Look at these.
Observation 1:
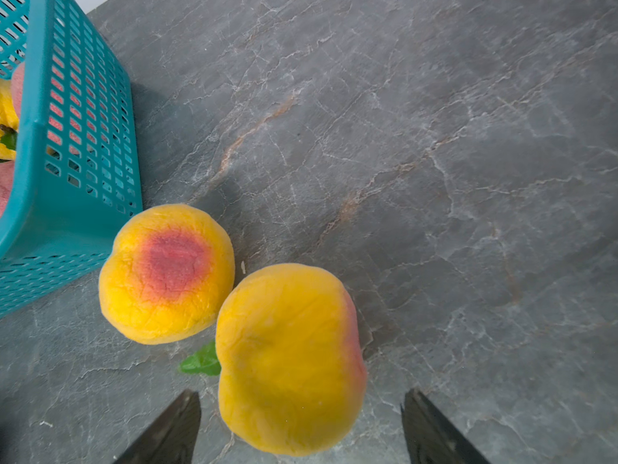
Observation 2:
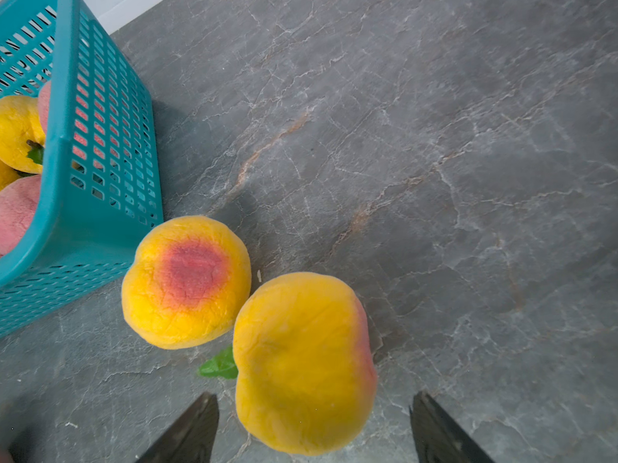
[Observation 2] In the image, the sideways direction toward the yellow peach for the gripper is left.
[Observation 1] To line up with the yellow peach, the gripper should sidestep left.
